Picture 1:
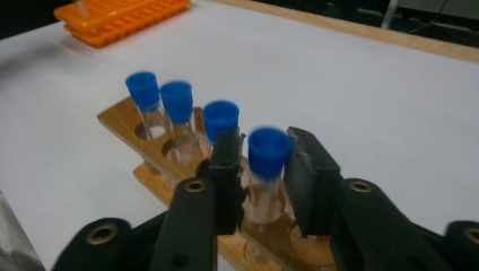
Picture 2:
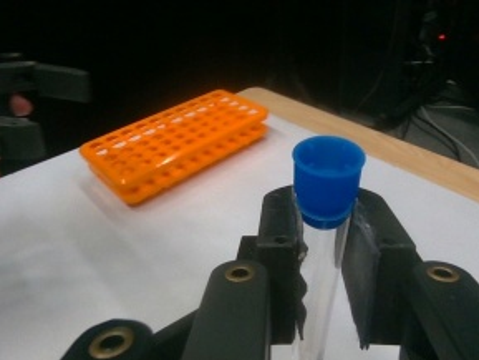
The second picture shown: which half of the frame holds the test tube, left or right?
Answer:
right
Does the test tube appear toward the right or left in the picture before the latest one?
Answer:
left
